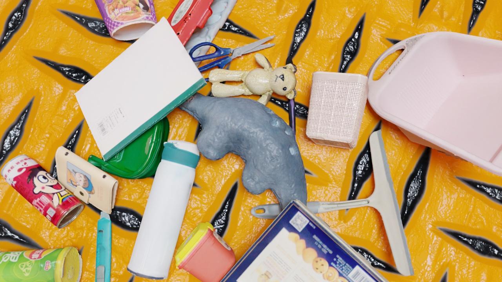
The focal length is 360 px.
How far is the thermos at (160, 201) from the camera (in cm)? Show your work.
Edges: (184, 141), (146, 278)
Physical size parallel to the image plane ≈ 23.8 cm
Size in pixels = sqrt((184 - 146)^2 + (278 - 141)^2) = 142 px
Depth = focal length * physical size / size in pixels = 360 * 23.8 / 142 = 60.3 cm
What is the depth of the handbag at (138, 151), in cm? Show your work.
Edges: (88, 161), (168, 120)
Physical size parallel to the image plane ≈ 15.3 cm
Size in pixels = sqrt((168 - 88)^2 + (161 - 120)^2) = 90 px
Depth = focal length * physical size / size in pixels = 360 * 15.3 / 90 = 61.2 cm
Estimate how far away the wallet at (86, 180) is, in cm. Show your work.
Edges: (55, 161), (115, 198)
Physical size parallel to the image plane ≈ 11.8 cm
Size in pixels = sqrt((115 - 55)^2 + (198 - 161)^2) = 70 px
Depth = focal length * physical size / size in pixels = 360 * 11.8 / 70 = 60.7 cm
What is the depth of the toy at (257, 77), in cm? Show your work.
Edges: (210, 71), (296, 85)
Physical size parallel to the image plane ≈ 15.3 cm
Size in pixels = sqrt((296 - 210)^2 + (85 - 71)^2) = 87 px
Depth = focal length * physical size / size in pixels = 360 * 15.3 / 87 = 63.3 cm
